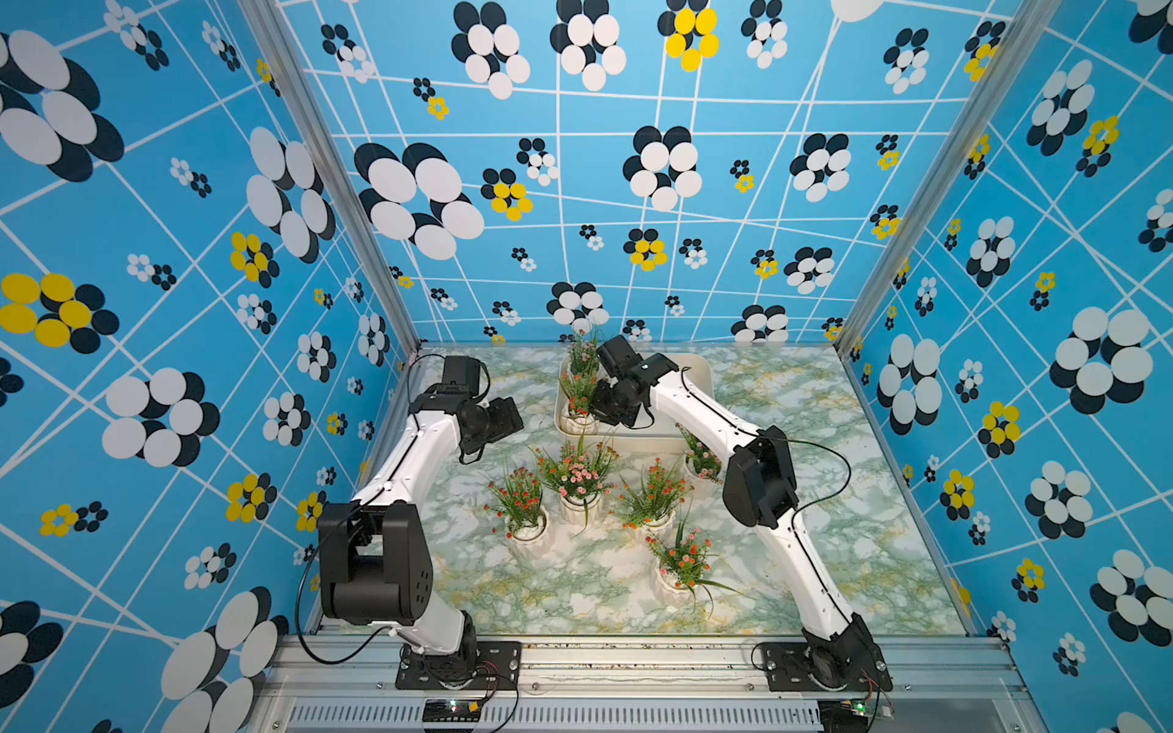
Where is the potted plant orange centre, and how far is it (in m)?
(652, 506), 0.820 m
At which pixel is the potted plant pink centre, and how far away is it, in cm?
(578, 474), 80.8 cm
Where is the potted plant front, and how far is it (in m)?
(683, 565), 0.707 m
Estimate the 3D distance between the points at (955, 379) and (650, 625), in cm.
75.0
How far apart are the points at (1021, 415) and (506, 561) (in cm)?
93.8
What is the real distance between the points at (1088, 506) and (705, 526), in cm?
56.3
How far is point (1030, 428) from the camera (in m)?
0.727
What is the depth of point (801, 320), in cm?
121.4
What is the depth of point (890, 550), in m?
0.876
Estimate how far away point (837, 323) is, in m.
1.213
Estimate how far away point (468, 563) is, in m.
0.869
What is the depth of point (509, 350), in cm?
122.1
